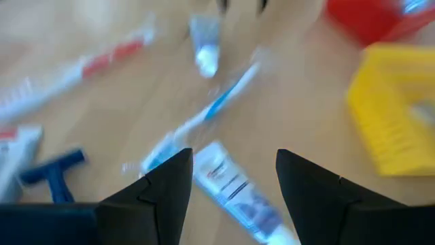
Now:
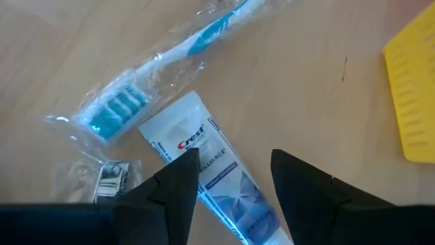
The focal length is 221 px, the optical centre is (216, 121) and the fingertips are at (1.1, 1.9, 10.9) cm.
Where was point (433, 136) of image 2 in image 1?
[393, 151]
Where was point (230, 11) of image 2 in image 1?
[229, 89]
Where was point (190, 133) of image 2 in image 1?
[214, 167]
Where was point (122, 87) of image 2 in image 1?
[167, 143]
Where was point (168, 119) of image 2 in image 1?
[200, 159]
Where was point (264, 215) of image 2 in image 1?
[271, 214]
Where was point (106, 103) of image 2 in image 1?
[158, 154]
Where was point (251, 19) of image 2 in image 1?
[243, 92]
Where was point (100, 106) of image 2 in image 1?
[154, 156]
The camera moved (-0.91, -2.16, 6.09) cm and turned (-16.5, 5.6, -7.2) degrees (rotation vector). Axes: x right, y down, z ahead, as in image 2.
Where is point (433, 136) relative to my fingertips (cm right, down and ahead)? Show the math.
In image 1: (393, 151)
Lens distortion: small
With the camera's turn undone = (393, 151) rotated by (16.5, -5.6, 7.2) degrees = (358, 106)
Shift in x = 358 - 433 = -75 px
Pixels from centre = 358 - 216 = 142 px
Depth = (focal length · move right - pixels from centre · move ahead) / shift = (221 · (-0.91) - 142 · 6.09) / (-75) = (-201.11 - 864.78) / (-75) = -1065.89 / (-75) = 14.2 cm
Right of the camera ≈ 14.1 cm
Down from the camera ≈ 1.0 cm
From the fingertips = (right, down, depth) - fingertips = (14.1, 1.0, 14.2) - (1.1, 1.9, 10.9) = (13.0, -0.9, 3.3) cm
If I closed now, would that point be between the fingertips? no
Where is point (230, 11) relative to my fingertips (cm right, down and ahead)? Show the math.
In image 1: (229, 89)
Lens distortion: small
With the camera's turn undone = (229, 89) rotated by (16.5, -5.6, 7.2) degrees = (216, 20)
Shift in x = 216 - 230 = -14 px
Pixels from centre = 216 - 216 = 0 px
Depth = (focal length · move right - pixels from centre · move ahead) / shift = (221 · (-0.91) - 0 · 6.09) / (-14) = (-201.11 - 0) / (-14) = -201.11 / (-14) = 14.4 cm
Right of the camera = (x - centre x) · depth / focal length = (230 - 216) · 14.4 / 221 = 0.9 cm
Down from the camera = (y - centre y) · depth / focal length = (11 - 121) · 14.4 / 221 = -7.2 cm
From the fingertips = (right, down, depth) - fingertips = (0.9, -7.2, 14.4) - (1.1, 1.9, 10.9) = (-0.2, -9.1, 3.5) cm
If I closed now, would that point be between the fingertips? no
